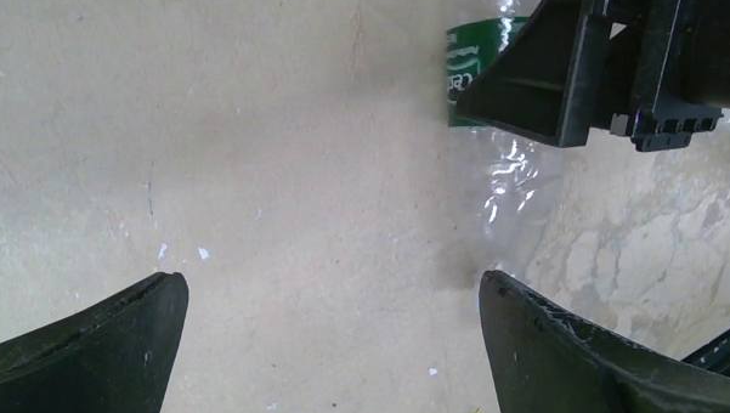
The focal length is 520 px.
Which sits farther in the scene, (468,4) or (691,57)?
(468,4)

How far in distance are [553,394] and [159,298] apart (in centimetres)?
9.0

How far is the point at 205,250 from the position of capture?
29.2 centimetres

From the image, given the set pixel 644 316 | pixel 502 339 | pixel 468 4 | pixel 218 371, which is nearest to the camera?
pixel 502 339

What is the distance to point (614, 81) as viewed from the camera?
222mm

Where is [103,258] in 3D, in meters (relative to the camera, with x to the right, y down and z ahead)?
(-0.140, 0.028, 0.276)

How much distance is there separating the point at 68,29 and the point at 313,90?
130 millimetres

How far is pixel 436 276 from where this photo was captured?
336mm

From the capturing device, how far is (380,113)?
313 mm

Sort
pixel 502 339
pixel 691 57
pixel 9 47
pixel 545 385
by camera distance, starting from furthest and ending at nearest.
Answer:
pixel 9 47, pixel 691 57, pixel 502 339, pixel 545 385

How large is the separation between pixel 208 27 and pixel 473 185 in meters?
0.184

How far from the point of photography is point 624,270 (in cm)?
38.1

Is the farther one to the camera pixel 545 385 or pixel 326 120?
pixel 326 120

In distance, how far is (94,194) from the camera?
0.272 metres

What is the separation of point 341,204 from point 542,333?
0.716 feet

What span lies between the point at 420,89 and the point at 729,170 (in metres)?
0.262

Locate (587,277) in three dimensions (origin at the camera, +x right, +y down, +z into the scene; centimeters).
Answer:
(15.7, 5.0, 37.1)

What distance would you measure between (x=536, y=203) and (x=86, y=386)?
0.309m

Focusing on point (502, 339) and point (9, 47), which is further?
point (9, 47)

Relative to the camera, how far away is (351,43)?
30.3 cm

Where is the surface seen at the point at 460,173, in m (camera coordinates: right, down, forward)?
(0.061, -0.021, 0.333)

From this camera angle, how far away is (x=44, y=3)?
10.04 inches

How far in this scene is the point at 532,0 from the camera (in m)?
0.335
